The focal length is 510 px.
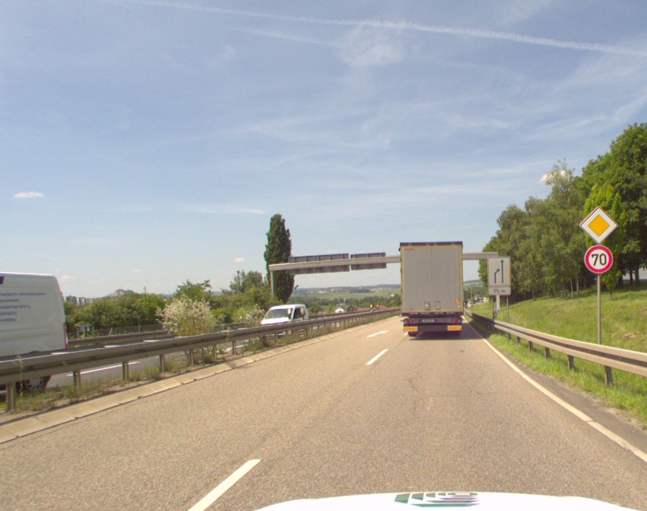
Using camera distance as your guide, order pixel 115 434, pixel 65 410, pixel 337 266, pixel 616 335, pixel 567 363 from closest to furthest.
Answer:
pixel 115 434, pixel 65 410, pixel 567 363, pixel 616 335, pixel 337 266

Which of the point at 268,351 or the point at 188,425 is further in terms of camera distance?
the point at 268,351

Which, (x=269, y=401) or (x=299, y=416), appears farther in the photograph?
(x=269, y=401)

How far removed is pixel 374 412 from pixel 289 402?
166 centimetres

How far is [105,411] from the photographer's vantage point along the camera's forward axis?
8502mm

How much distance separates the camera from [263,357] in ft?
51.5

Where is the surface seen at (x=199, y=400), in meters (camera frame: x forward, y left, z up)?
(8.96, 1.97, -2.40)

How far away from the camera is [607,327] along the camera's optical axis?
17.5 meters

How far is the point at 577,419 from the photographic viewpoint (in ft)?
19.1

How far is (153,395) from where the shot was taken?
9924mm

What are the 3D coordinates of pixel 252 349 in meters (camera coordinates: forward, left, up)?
(16.99, 2.11, -3.00)

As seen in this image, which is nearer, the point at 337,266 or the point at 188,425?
the point at 188,425

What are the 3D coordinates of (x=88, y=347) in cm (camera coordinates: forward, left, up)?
(1059, 426, -175)

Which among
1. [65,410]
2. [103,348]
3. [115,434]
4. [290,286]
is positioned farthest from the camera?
[290,286]

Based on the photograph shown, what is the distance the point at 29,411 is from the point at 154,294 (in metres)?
45.1

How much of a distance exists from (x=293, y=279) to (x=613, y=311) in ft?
152

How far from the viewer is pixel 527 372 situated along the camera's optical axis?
10066mm

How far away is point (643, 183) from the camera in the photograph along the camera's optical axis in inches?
1327

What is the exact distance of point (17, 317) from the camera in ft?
36.4

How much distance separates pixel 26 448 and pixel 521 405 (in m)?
6.18

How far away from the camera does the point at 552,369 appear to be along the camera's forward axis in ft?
31.6

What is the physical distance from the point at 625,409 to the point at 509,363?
19.0 feet

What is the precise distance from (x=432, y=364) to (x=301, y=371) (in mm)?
3123
